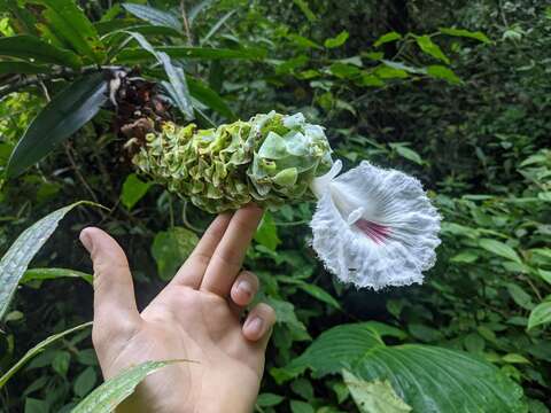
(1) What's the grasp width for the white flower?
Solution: About 81 mm.
